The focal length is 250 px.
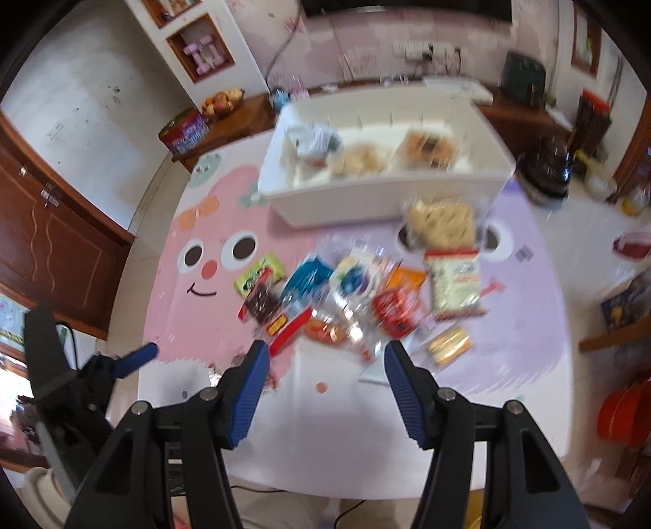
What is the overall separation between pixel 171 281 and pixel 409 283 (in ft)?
1.255

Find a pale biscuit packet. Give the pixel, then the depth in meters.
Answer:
(441, 222), 0.251 meters

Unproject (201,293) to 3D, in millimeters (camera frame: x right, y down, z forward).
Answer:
(-192, 20, 350)

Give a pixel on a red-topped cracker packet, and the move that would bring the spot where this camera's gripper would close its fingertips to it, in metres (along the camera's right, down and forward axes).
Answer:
[453, 281], offset (0.137, -0.035, 0.116)

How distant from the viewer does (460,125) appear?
0.317m

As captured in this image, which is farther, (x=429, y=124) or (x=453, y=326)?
(x=429, y=124)

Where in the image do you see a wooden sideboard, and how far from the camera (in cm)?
[228, 118], 98.5 cm

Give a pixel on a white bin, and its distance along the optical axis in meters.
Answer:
[386,195], 0.263 meters

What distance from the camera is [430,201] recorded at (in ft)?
0.834

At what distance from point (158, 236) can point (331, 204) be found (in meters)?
1.782

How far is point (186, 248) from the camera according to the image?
399mm

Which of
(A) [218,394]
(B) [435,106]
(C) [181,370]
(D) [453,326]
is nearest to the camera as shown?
(A) [218,394]

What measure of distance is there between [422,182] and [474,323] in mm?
163

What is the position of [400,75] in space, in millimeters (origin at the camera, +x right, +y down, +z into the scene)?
(410, -1139, 984)

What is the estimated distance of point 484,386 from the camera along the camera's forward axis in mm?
207

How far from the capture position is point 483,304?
0.241 metres

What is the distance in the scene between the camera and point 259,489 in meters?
0.221

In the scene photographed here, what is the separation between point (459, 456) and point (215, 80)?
158.1cm

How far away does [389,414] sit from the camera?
0.741ft

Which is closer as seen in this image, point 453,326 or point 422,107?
point 453,326

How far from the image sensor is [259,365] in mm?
103
